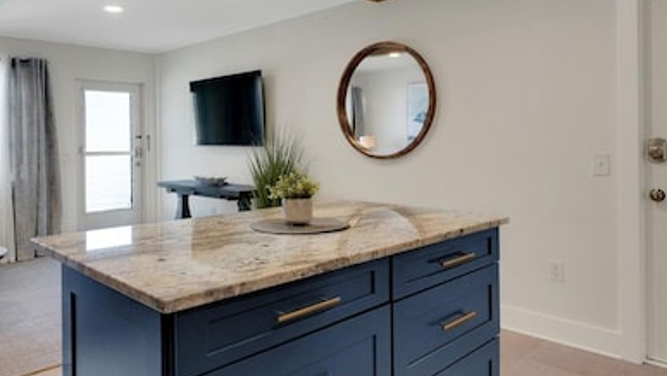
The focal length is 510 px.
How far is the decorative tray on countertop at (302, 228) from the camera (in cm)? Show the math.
Edges: (252, 228), (351, 225)
True size ≈ 37.4 cm
Apparent size = sqrt((351 - 252)^2 + (228 - 225)^2) = 99 px
Distance from the camera = focal length * true size / apparent size = 510 * 37.4 / 99 = 192.7 cm
